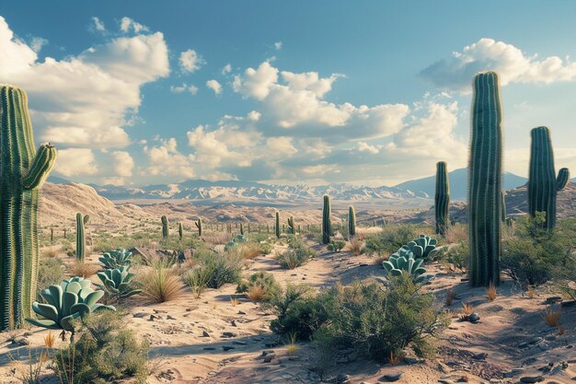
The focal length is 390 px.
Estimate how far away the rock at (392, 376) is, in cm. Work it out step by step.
Edge pixels: (380, 378), (401, 376)
Actual size ≈ 24.5 cm
Size in the image = √((401 − 380)² + (378 − 376)²) = 21 px
Depth = focal length × actual size ÷ size in the image = 390 × 24.5 ÷ 21 = 455.0 cm
